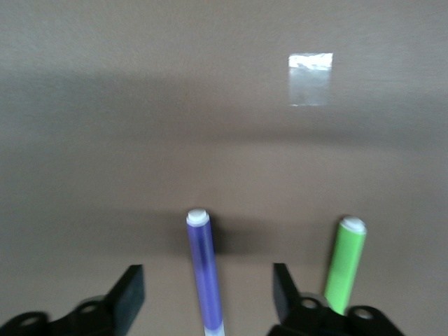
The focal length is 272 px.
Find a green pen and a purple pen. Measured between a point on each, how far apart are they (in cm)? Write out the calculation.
Green pen: at (345, 266), depth ≈ 19.1 cm
Purple pen: at (206, 269), depth ≈ 18.7 cm
Offset in the image plane ≈ 9.8 cm
Depth offset = 19.1 − 18.7 = 0.4 cm
Total distance = √(offset in the image plane² + depth offset²) = √(9.8² + 0.4²) = 9.8 cm
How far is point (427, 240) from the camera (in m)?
0.192
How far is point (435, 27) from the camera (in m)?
0.150
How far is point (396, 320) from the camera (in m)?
0.214
